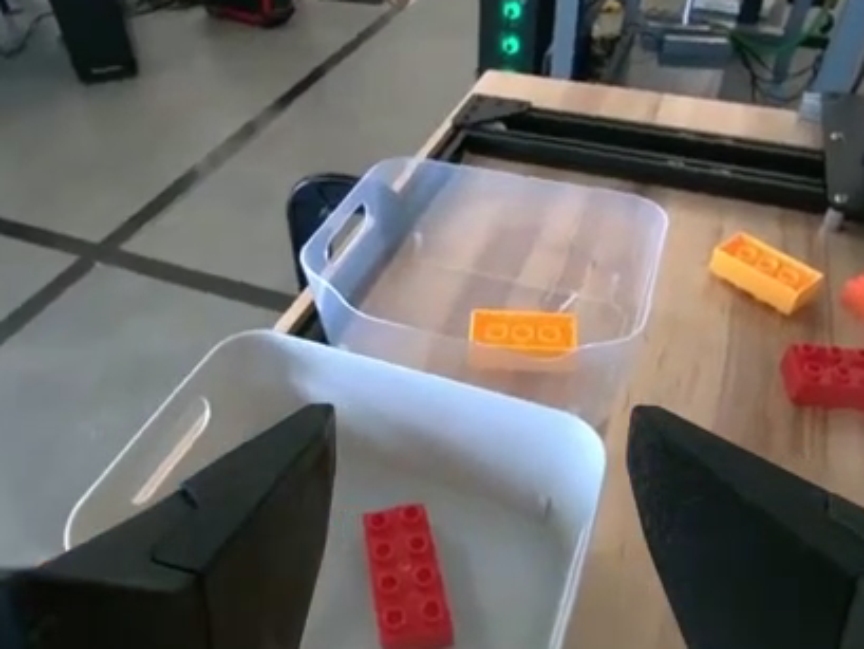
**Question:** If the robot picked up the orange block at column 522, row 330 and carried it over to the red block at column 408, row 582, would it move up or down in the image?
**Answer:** down

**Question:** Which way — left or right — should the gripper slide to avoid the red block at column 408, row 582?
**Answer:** right

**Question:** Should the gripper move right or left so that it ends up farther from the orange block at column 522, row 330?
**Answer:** left

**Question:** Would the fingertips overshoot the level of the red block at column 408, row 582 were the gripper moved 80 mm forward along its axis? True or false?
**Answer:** false

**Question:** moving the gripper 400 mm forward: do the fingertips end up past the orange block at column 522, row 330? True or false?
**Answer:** true

